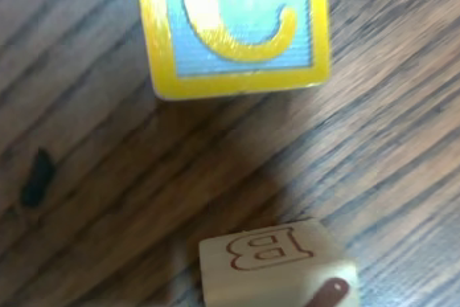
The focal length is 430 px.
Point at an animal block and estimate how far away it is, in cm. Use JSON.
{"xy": [234, 12], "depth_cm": 6.6}
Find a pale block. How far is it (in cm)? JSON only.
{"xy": [279, 271], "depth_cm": 8.3}
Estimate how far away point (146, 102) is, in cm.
9.5
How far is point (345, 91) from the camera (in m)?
0.10
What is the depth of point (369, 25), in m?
0.10
